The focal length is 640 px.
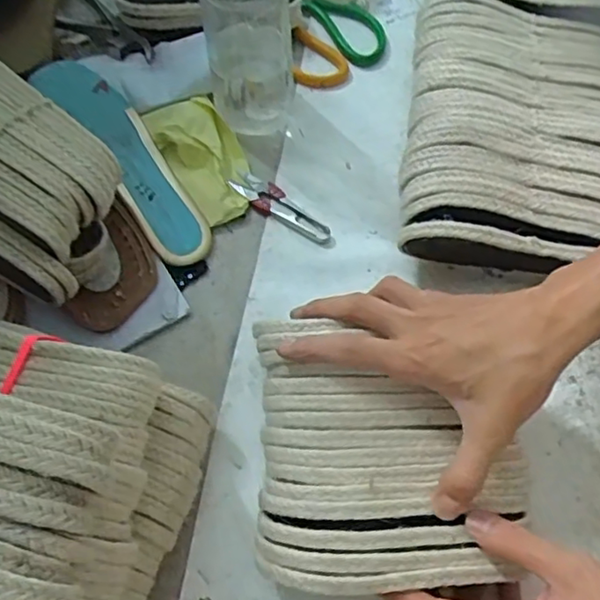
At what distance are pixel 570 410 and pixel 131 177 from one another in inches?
15.25

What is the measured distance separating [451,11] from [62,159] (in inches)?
13.14

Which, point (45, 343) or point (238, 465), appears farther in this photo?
point (238, 465)

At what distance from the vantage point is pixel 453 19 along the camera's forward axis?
524 millimetres

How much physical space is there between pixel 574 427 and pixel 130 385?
30.8 cm

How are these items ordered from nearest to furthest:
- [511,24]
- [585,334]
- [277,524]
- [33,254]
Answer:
[585,334] < [277,524] < [33,254] < [511,24]

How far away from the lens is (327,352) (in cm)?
39.6

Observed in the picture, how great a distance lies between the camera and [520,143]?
47.5 cm

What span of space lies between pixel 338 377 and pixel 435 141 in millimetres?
195

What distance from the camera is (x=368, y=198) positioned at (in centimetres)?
53.7

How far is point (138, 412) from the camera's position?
360 millimetres

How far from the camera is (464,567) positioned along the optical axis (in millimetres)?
374

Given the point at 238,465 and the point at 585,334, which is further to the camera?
the point at 238,465

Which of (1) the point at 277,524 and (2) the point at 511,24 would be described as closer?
(1) the point at 277,524

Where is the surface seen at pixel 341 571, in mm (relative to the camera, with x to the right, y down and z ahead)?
(24, 155, 364)

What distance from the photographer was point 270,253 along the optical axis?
20.35 inches

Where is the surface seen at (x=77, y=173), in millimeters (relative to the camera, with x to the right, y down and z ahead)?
(-152, -87, 439)

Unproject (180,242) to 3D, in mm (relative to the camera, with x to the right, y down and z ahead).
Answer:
(-96, -46, 516)

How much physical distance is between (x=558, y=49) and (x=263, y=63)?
245 mm

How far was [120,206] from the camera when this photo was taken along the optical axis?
1.723 ft

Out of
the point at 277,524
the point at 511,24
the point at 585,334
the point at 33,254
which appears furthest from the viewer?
the point at 511,24

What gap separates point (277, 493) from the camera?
0.39 m

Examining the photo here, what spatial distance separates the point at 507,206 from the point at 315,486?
24.0 cm
